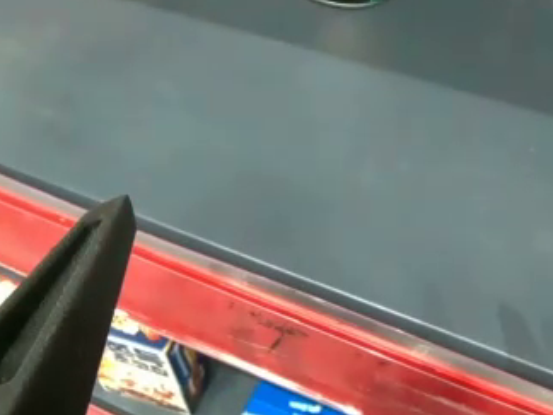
Q: How far does the grey shelf at x=419, y=149 lie from the point of view of this shot? No need to be exact. Answer in a sentence.
A: In this image, the depth of the grey shelf at x=419, y=149 is roughly 0.28 m.
Q: what is distance of the spot at x=174, y=41 to the camera
No need to be exact. Answer in a sentence.
A: The z-distance from the camera to the spot at x=174, y=41 is 0.33 m.
Q: What's the additional depth of the spot at x=367, y=41 compared with the spot at x=99, y=154? No need to be exact. Answer in a sentence.
A: Seen from the camera, the spot at x=367, y=41 lies further off than the spot at x=99, y=154 by about 0.05 m.
Q: the spot at x=186, y=175 or the spot at x=231, y=48 nearer to camera
Answer in a sentence.
A: In the depth comparison of the spot at x=186, y=175 and the spot at x=231, y=48, the closer one is the spot at x=186, y=175.
